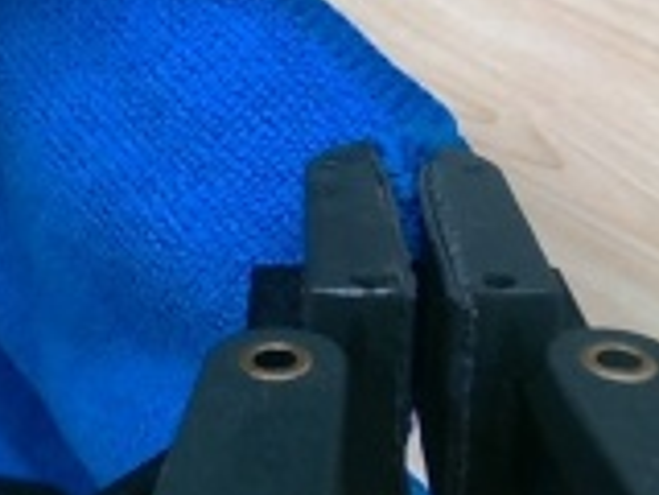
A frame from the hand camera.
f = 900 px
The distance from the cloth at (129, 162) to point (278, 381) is 5.5 cm.
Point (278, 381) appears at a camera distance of 6.7 cm.
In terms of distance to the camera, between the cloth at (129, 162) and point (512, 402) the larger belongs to the cloth at (129, 162).
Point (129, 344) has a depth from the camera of 11.6 cm.
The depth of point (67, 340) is 12.8 cm.
